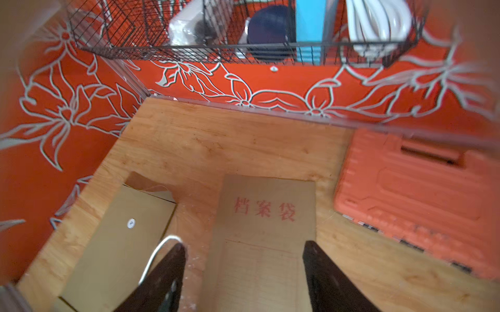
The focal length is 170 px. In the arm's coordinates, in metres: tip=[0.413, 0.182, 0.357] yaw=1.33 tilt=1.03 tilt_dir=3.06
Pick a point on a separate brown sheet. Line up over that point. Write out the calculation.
Separate brown sheet: pixel (254, 275)
Where the gripper would land: (285, 263)
Error right in the image ≈ -0.070 m
Error up in the image ≈ -0.022 m
Image right, in the arm's axes = (cos(yaw), sin(yaw)) = (cos(1.33), sin(1.33)) = (0.238, 0.971)
Image up, in the arm's axes = (-sin(yaw), cos(yaw)) = (-0.971, 0.238)
Move = error right × image right + error up × image up = -0.070 × (0.238, 0.971) + (-0.022) × (-0.971, 0.238) = (0.005, -0.073) m
Target = tip + move = (0.413, 0.182) + (0.005, -0.073) = (0.418, 0.109) m
Distance to move = √(0.005² + (-0.073)²) = 0.073 m
Lined up to begin with (within 0.02 m)? 0.073 ≥ 0.02, so no
